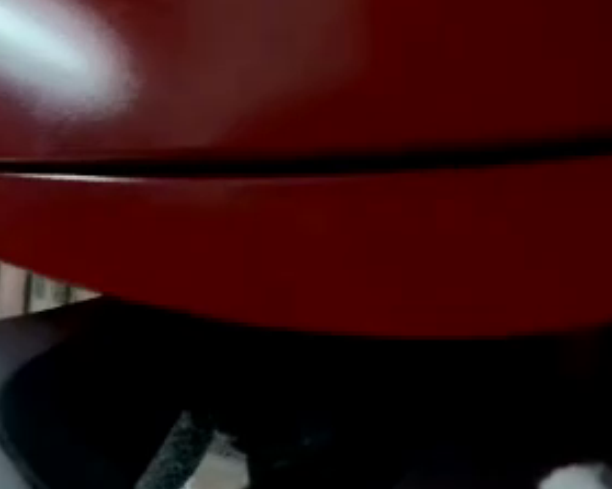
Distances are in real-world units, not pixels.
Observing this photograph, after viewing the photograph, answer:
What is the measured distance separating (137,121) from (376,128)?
0.094 ft

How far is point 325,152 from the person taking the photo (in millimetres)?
33

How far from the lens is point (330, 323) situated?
4.1 centimetres

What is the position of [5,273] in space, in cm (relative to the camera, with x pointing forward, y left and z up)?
(27.8, 31.0, -5.7)

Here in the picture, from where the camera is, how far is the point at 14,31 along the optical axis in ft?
0.126

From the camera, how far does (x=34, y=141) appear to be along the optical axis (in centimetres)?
4.7

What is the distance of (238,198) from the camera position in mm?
42

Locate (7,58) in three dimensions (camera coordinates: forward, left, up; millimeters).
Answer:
(39, 55, 31)

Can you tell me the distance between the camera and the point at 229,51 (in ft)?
0.109

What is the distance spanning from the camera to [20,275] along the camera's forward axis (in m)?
0.275

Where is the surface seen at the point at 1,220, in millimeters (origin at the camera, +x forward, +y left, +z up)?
(50, 59, 0)

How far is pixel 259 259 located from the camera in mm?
42

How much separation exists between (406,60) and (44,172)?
0.061m

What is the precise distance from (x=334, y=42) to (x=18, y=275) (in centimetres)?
38.6

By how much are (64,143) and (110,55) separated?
21 mm

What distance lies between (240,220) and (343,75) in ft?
0.070

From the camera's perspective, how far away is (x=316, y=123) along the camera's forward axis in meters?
0.033
